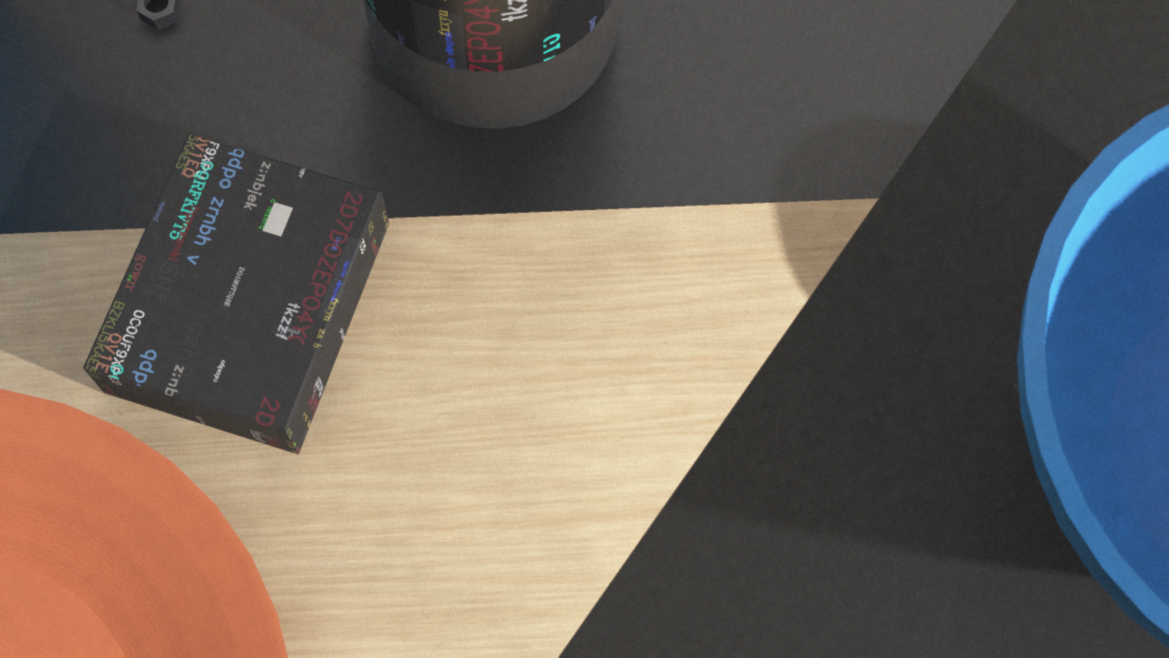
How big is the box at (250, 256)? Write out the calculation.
Physical span ≈ 8.8 cm
Opposite edges: (187, 418), (287, 163)
Span in pixels = √((287 - 187)² + (418 - 163)²) = 274 px
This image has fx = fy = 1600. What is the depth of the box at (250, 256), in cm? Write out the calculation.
Depth = focal length × physical span / span in pixels = 1600 × 8.8 / 274 = 51.4 cm
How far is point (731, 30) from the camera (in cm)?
57.0
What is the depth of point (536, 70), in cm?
52.3
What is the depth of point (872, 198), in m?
0.549
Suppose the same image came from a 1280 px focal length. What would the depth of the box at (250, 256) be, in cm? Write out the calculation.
Depth = focal length × physical span / span in pixels = 1280 × 8.8 / 274 = 41.1 cm
